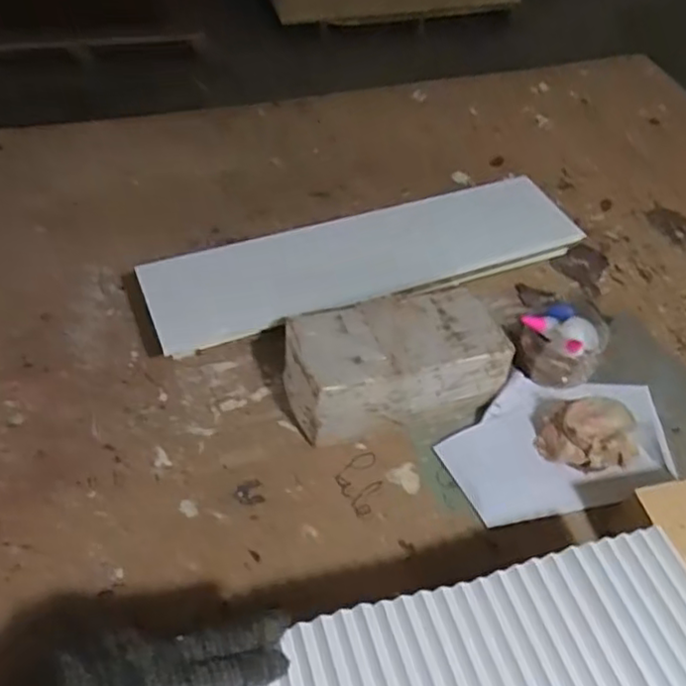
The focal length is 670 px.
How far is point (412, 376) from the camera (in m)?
0.678
